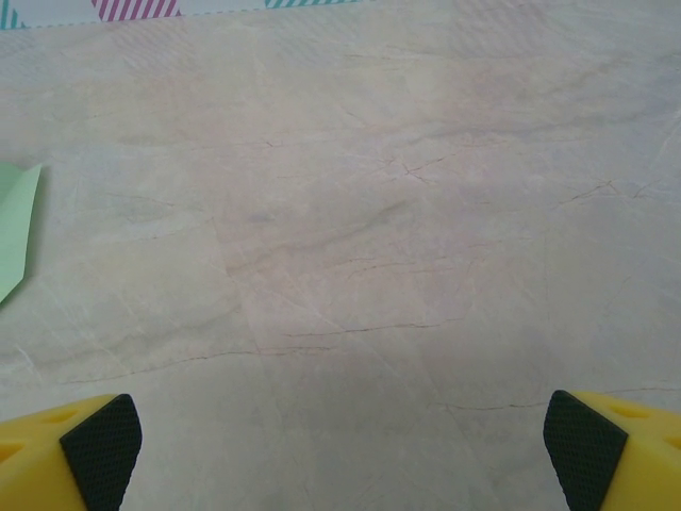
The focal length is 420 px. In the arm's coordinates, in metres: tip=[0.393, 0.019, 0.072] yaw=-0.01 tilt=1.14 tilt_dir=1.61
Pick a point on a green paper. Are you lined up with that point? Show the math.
Green paper: pixel (17, 183)
Where the gripper would land if it went straight down: (359, 474)
Error right in the picture ≈ -0.209 m
Error up in the picture ≈ 0.169 m
Picture right, in the arm's axes = (cos(yaw), sin(yaw)) = (cos(-0.01), sin(-0.01)) = (1.000, -0.010)
Picture up, in the arm's axes = (-sin(yaw), cos(yaw)) = (0.010, 1.000)
Move = error right · picture right + error up · picture up = -0.209 · (1.000, -0.010) + 0.169 · (0.010, 1.000) = (-0.207, 0.171) m
Target = tip + move = (0.393, 0.019) + (-0.207, 0.171) = (0.186, 0.190) m
Length of the move = √((-0.207)² + 0.171²) = 0.268 m
Lined up (within 0.02 m)? 0.268 ≥ 0.02, so no
